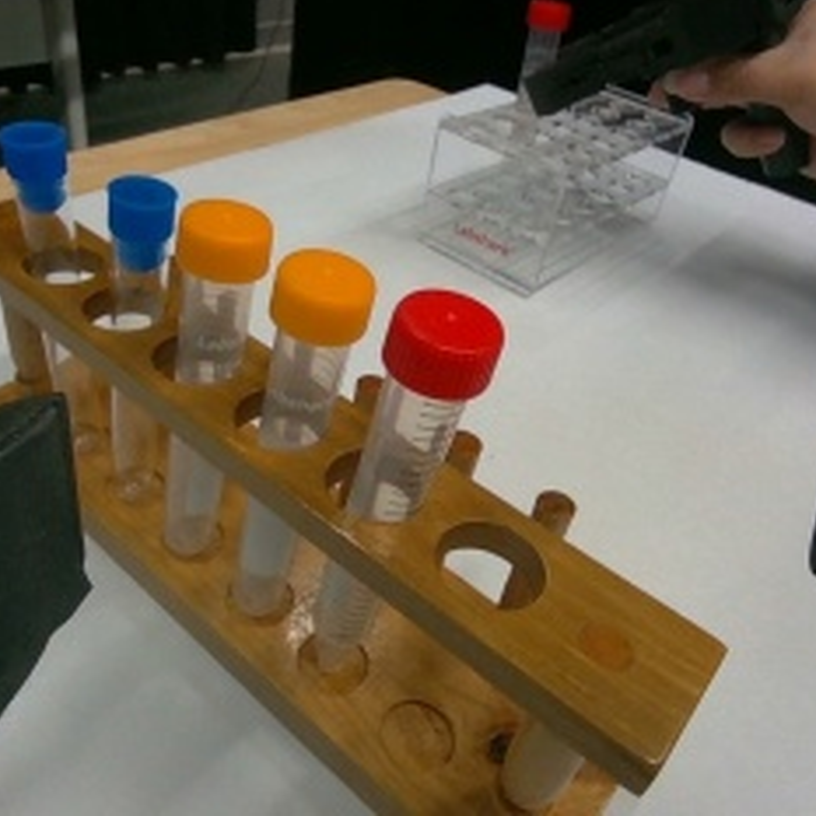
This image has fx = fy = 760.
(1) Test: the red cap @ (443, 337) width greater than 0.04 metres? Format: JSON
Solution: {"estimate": false}
